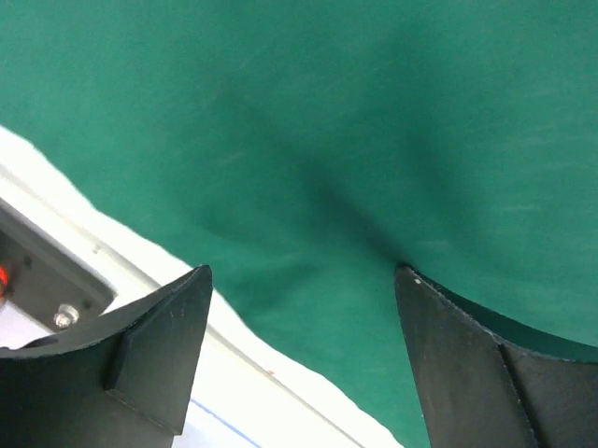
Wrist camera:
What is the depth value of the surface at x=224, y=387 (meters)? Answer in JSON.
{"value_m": 0.253}

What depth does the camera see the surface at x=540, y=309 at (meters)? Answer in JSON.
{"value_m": 0.150}

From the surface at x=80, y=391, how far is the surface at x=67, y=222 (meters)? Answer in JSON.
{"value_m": 0.163}

